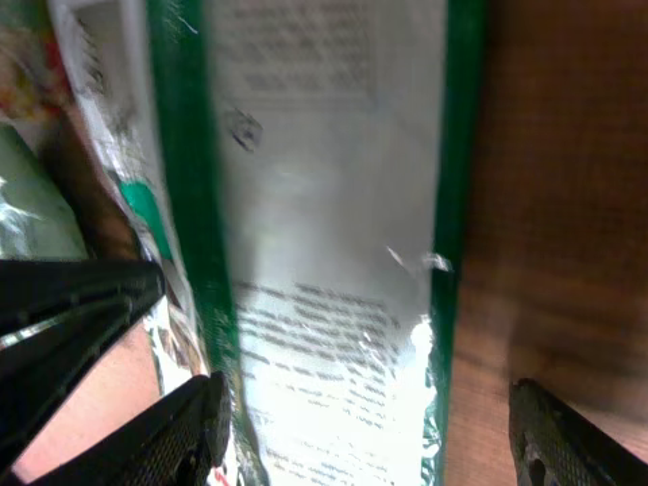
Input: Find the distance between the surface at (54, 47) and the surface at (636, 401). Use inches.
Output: Around 7.8in.
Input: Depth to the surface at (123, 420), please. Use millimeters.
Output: Looks like 255mm.
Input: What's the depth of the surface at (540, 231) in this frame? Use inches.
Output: Somewhere near 3.3in.
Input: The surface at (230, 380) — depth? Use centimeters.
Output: It's 13.2cm away.
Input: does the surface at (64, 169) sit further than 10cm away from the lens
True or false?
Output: True.
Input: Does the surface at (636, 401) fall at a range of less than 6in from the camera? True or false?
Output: True.
